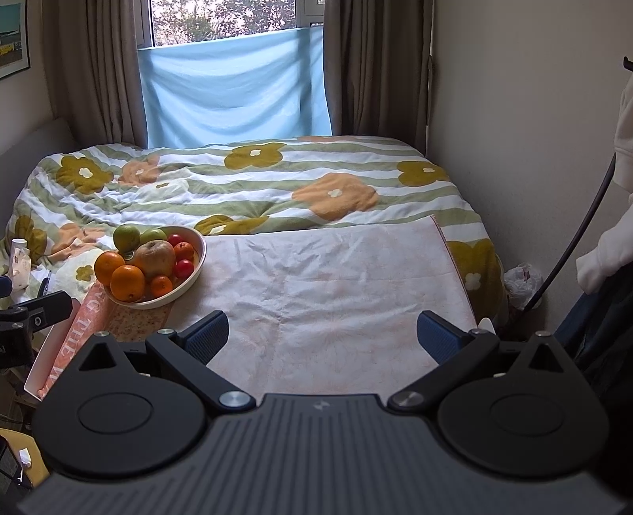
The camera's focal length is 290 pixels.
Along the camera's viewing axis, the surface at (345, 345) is 365 mm out.
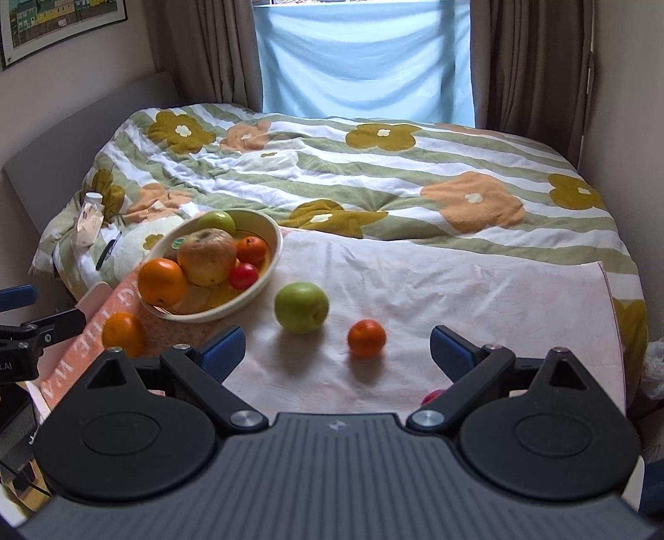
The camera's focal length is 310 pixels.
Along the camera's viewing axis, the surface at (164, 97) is 1367 mm out.
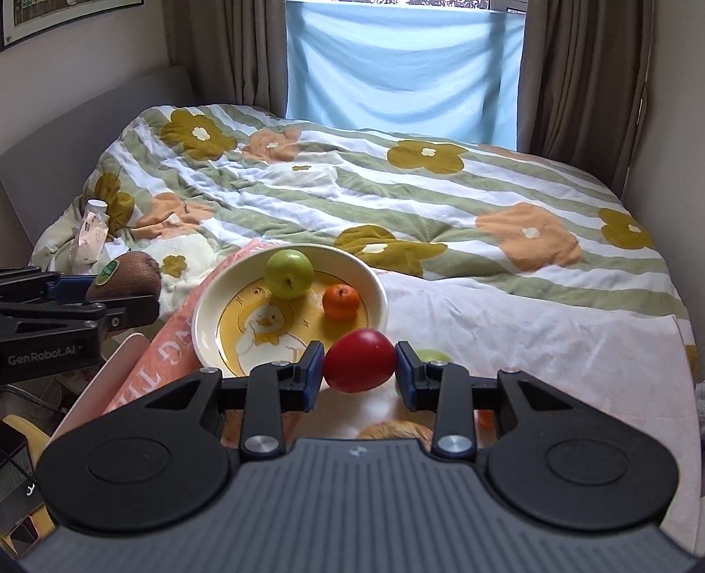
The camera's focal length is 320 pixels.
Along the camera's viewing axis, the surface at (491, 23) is 1032 mm out.
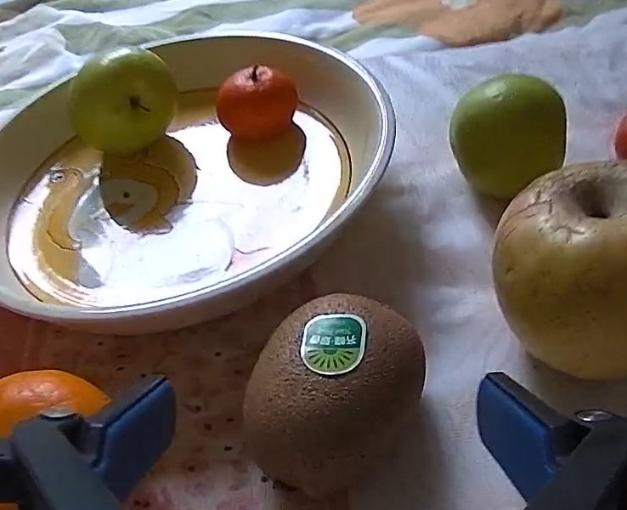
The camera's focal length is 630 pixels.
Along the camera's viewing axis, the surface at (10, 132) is 294 mm out.
